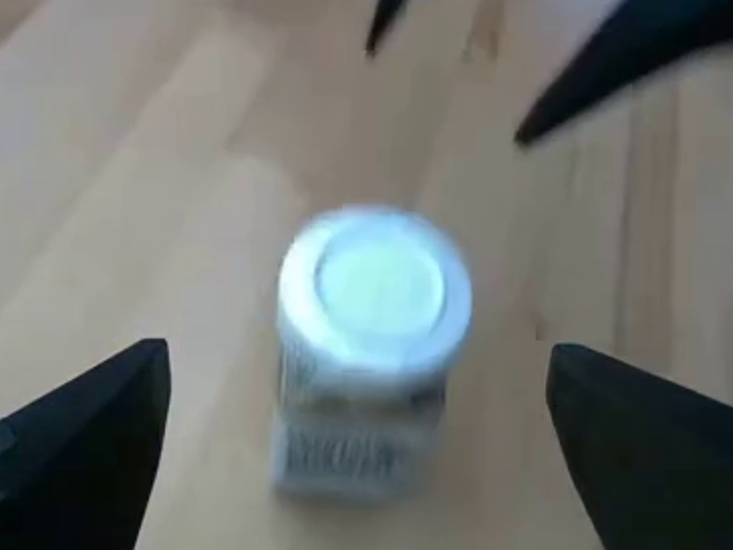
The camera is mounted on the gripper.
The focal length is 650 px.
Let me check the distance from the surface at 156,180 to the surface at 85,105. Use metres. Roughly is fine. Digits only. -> 0.06
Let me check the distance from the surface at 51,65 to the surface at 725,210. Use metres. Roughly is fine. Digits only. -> 0.35
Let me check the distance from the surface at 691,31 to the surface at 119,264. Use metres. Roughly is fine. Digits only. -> 0.22
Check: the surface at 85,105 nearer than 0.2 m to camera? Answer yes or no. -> no
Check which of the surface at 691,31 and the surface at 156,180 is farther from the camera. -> surface at 156,180
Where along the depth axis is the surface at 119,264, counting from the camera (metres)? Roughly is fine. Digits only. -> 0.26
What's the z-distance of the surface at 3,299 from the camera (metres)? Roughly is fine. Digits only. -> 0.25
